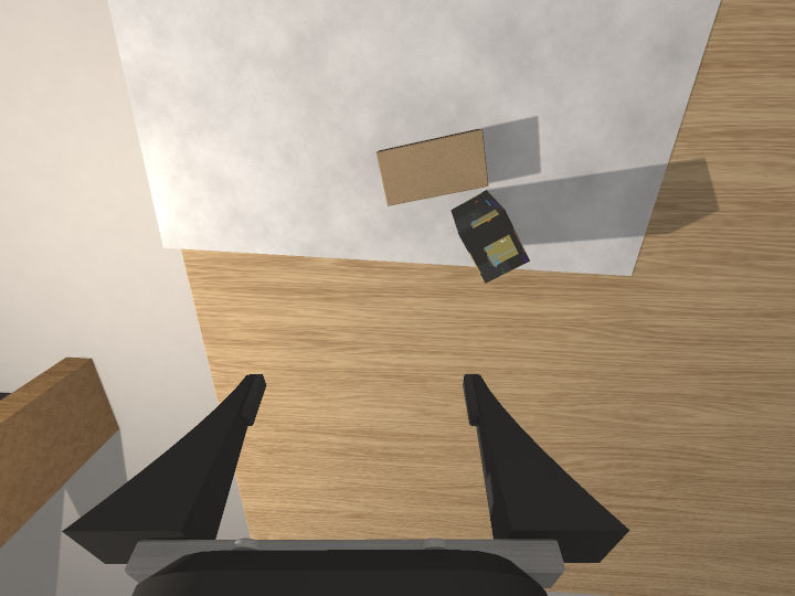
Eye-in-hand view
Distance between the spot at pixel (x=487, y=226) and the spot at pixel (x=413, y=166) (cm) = 9.4 cm
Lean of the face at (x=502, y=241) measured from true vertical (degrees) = 90°
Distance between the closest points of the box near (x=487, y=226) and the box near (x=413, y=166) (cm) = 0.8 cm
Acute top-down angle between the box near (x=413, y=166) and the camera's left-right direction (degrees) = 12°
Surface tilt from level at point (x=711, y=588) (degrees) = 0°
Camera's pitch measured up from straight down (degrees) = 25°
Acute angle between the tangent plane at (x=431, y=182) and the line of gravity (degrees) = 90°
